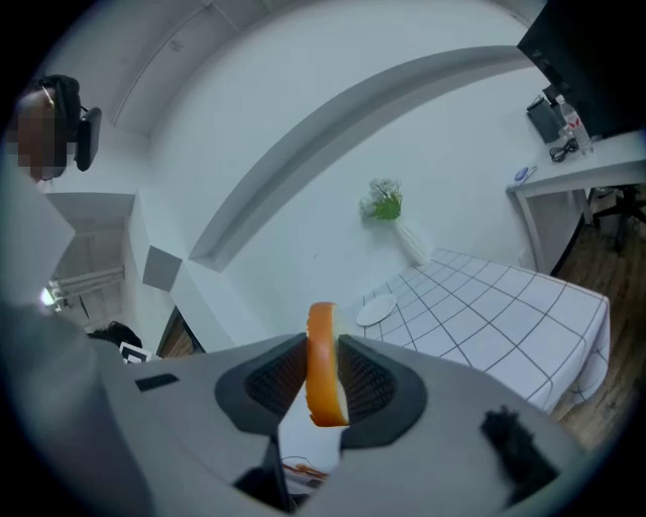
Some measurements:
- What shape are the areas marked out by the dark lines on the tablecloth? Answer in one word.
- Square
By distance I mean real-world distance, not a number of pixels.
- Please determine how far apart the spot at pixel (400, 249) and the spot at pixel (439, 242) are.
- 185 millimetres.
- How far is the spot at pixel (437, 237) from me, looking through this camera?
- 573 millimetres.
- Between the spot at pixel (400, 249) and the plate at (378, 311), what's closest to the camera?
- The plate at (378, 311).
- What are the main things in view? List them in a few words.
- Gripper, orange object, plate, table, vase of flowers, desk, monitor, bottle
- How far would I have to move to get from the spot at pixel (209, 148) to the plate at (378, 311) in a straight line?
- 1060 millimetres.
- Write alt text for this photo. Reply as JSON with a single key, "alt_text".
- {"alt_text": "Fisheye view from a gripper holding an orange and pale object, with a checked tablecloth, a white plate and a vase of flowers in a white room."}
